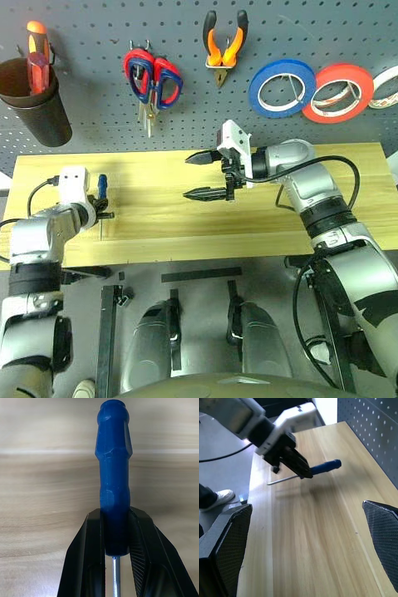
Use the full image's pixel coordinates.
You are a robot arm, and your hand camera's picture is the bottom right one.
### Which is closer to the camera if you compare point column 390, row 546 and the slim blue-handled screwdriver @ column 326, row 466? Tell me briefly.
The nearer one is point column 390, row 546.

### How far from the camera would you say point column 321, row 587 is? Tell me briefly.
Close to 21.6 cm.

### Is point column 233, row 578 more remote from the camera than point column 319, row 528?
no

### Guess how far point column 373, row 539 is from the lens. Tell me briefly.
9.5 cm from the camera.

### Calculate the distance from the slim blue-handled screwdriver @ column 326, row 466 to point column 240, row 544. Tell me briefly.
Roughly 27.5 cm.

